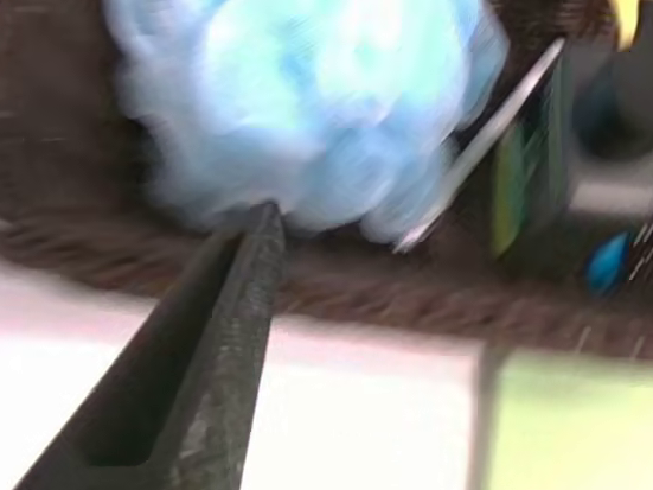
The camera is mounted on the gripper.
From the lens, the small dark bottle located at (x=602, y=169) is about 9.6 in away.
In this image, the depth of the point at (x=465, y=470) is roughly 13.1 in.
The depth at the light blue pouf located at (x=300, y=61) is 9.4 in.
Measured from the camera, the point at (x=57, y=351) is 13.3 in away.
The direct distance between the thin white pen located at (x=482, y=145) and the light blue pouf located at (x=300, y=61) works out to 4.9 in.
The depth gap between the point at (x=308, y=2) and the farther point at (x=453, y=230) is 4.4 in.
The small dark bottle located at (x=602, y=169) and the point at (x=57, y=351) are 9.1 in apart.
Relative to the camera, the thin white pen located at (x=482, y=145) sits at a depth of 13.2 in.
